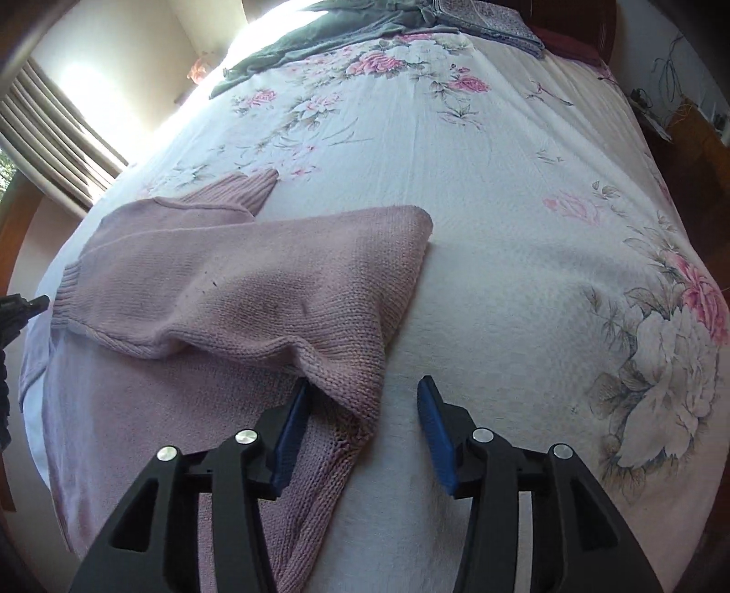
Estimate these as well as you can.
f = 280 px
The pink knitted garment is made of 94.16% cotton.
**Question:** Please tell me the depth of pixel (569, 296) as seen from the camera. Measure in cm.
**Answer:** 13.5 centimeters

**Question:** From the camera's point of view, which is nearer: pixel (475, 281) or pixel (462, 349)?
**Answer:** pixel (462, 349)

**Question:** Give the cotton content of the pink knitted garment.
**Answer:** 94.16% cotton

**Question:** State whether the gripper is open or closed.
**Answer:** The gripper is open.

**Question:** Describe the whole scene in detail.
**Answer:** A dusty pink knitted garment lies partly folded on a bed covered with a white sheet printed with pink and white flowers. The black jaws of a gripper reach in from the bottom edge, and part of another dark device shows at the left edge. Sunlight comes in near a striped curtain at the upper left, and darker fabrics are bunched at the far end of the bed.

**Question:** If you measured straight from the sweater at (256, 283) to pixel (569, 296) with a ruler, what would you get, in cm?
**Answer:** 17.9 centimeters

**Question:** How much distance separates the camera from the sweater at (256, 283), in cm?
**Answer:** 13.9 centimeters

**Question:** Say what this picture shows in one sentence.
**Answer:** A gripper is positioned over a pink knitted garment that is partly folded on a bed with a floral cover.

